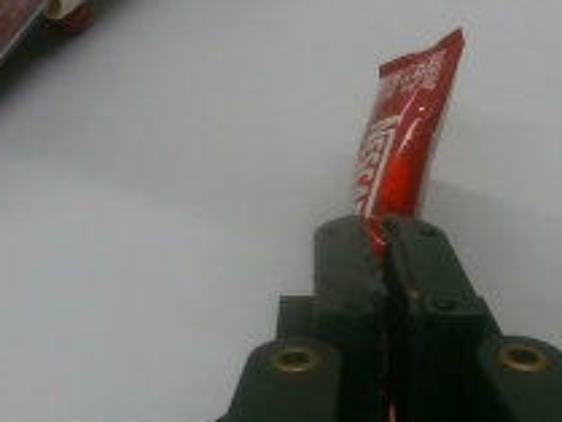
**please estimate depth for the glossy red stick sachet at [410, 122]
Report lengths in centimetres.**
13.4 centimetres

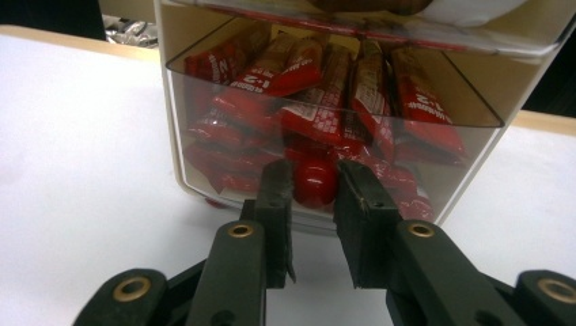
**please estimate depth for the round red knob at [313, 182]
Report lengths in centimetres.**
8.4 centimetres

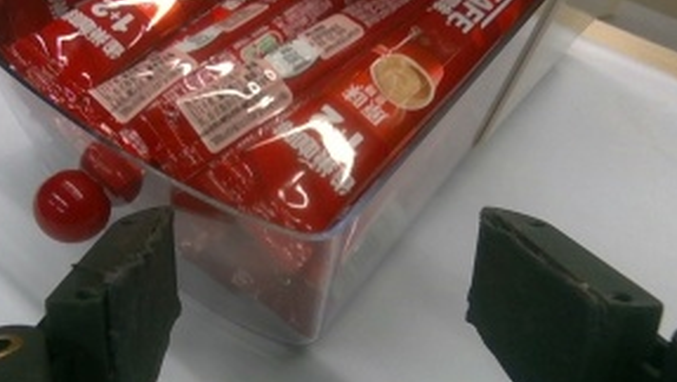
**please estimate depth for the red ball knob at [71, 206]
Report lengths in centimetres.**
11.1 centimetres

